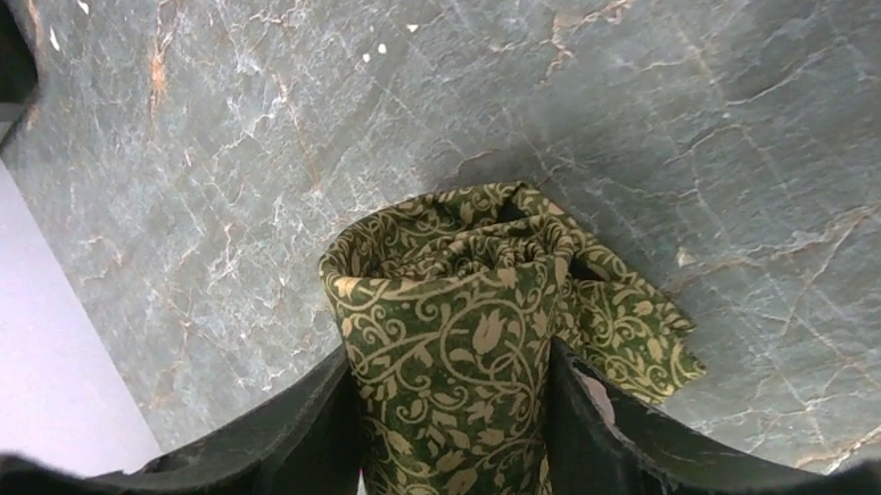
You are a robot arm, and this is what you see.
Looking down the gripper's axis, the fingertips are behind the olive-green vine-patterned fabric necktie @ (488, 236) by 22mm.
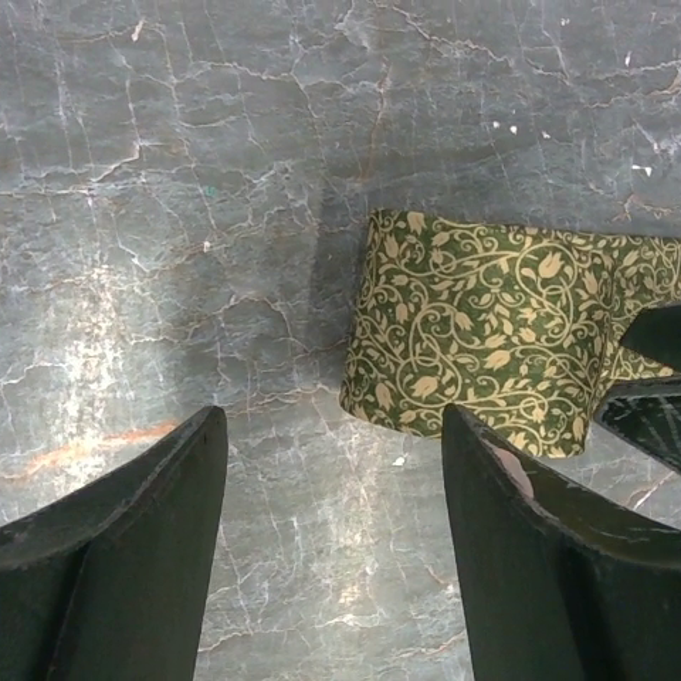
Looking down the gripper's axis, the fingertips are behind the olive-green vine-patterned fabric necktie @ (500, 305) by 34mm.
